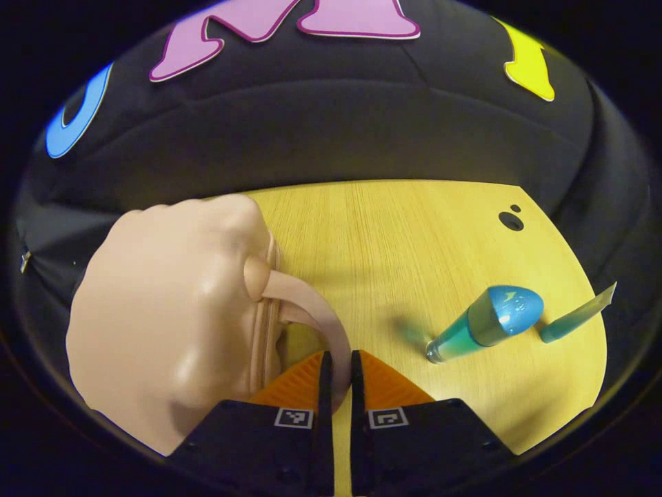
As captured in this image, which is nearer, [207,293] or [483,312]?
[483,312]

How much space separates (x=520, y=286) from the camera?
23.0cm

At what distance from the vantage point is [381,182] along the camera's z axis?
16.17 inches

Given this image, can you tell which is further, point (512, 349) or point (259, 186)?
point (259, 186)

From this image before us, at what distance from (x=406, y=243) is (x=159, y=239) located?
11.82 inches

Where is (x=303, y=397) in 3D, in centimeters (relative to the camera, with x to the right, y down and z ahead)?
(-1.4, 7.9, 8.1)

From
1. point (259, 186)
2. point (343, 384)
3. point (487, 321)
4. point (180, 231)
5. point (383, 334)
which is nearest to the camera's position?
point (487, 321)

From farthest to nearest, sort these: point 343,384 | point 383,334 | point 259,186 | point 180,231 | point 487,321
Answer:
point 259,186 → point 383,334 → point 180,231 → point 343,384 → point 487,321

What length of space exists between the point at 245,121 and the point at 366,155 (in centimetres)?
20.8

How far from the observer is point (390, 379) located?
0.319ft

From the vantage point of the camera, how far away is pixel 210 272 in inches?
5.14

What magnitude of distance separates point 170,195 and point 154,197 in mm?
50

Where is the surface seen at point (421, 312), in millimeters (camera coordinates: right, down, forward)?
(107, 85, 235)

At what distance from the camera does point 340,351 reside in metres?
0.128

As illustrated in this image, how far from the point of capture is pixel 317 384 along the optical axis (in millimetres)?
95

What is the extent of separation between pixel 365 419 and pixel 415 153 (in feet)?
1.309

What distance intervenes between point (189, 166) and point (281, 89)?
23.0 centimetres

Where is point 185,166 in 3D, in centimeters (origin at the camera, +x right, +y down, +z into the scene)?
(-27.4, -17.5, 32.3)

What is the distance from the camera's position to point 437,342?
6.66 inches

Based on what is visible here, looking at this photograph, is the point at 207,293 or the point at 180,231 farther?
the point at 180,231

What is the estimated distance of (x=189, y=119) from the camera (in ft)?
0.763

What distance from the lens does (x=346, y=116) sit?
10.54 inches

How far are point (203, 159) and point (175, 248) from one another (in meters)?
0.273
